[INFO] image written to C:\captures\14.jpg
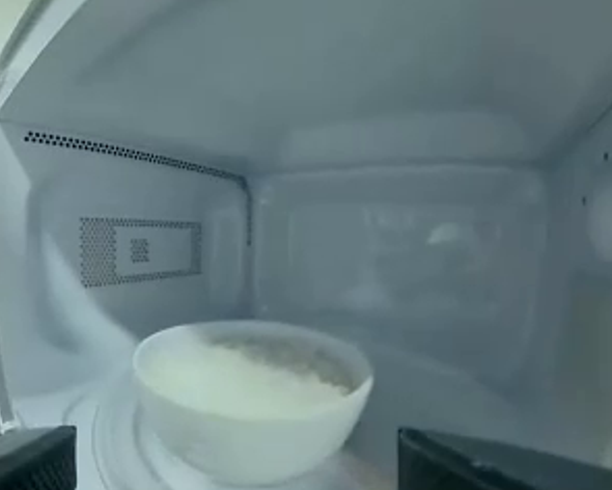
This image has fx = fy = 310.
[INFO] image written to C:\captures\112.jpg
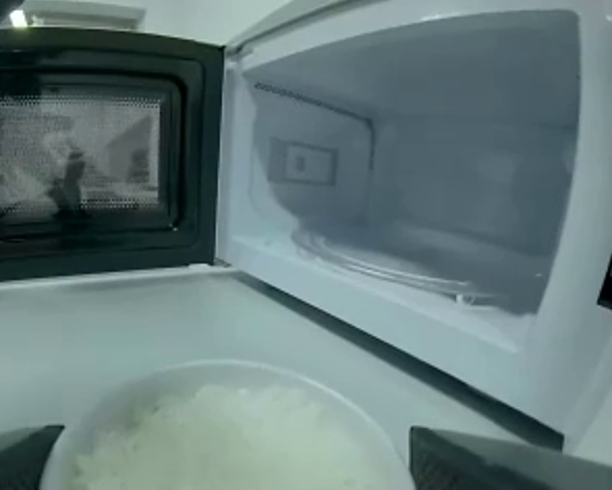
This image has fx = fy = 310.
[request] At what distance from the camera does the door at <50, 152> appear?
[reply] Looks like 0.218 m.
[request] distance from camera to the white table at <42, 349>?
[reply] It's roughly 0.151 m from the lens.
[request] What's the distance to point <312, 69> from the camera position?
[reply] Maybe 0.283 m.
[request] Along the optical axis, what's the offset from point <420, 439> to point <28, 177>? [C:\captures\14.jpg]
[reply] 0.056 m behind.
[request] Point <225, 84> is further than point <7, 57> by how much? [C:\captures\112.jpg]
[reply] It's 0.126 m farther away.
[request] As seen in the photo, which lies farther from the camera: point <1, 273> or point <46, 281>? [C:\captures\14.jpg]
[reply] The more distant is point <46, 281>.
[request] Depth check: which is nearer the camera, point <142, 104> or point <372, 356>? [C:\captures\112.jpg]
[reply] Looks like point <372, 356>.
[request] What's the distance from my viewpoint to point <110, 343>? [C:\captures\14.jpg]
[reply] Roughly 0.196 m.
